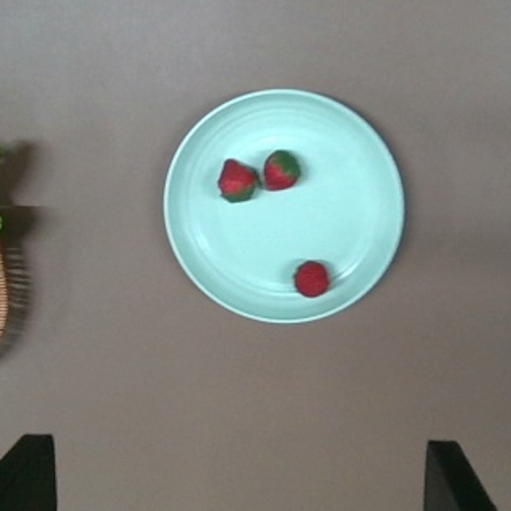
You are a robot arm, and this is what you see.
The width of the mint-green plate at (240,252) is 19.9 cm.
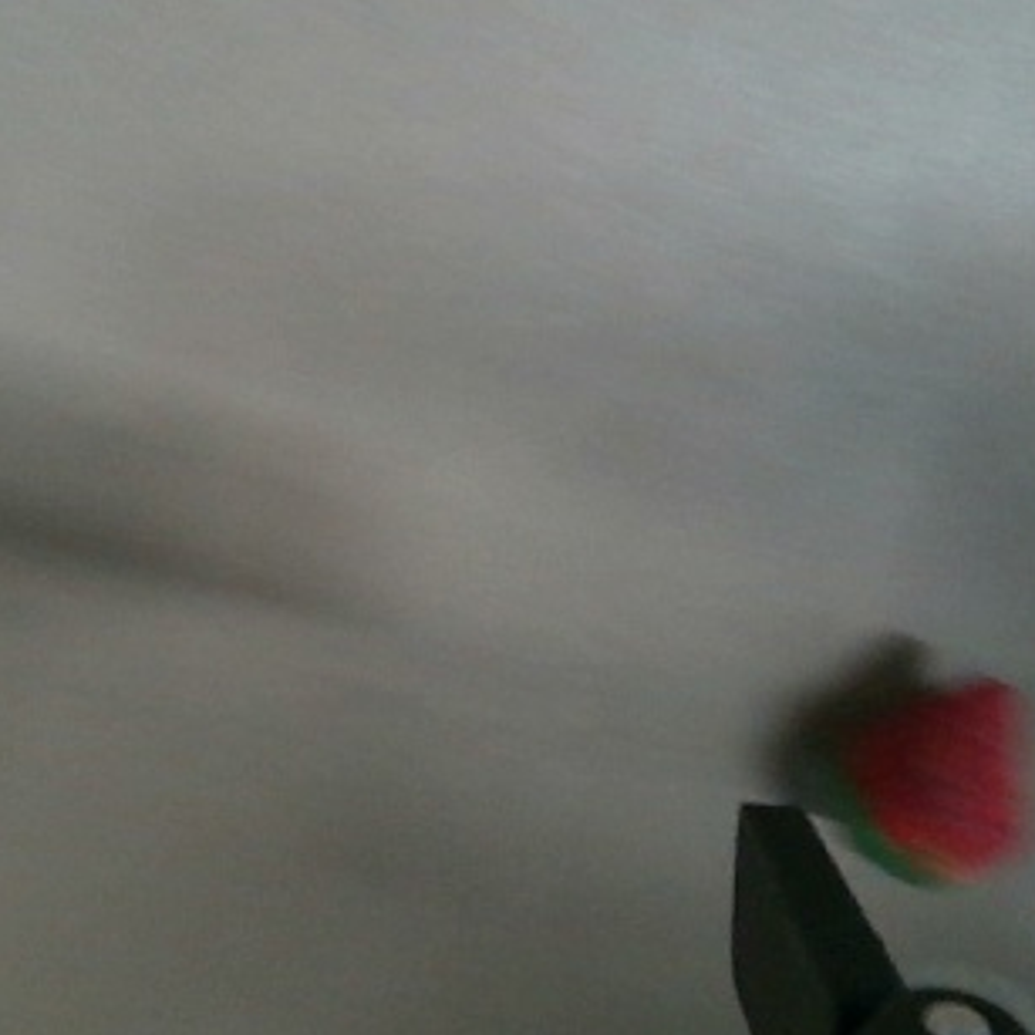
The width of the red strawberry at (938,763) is 3.0 cm.
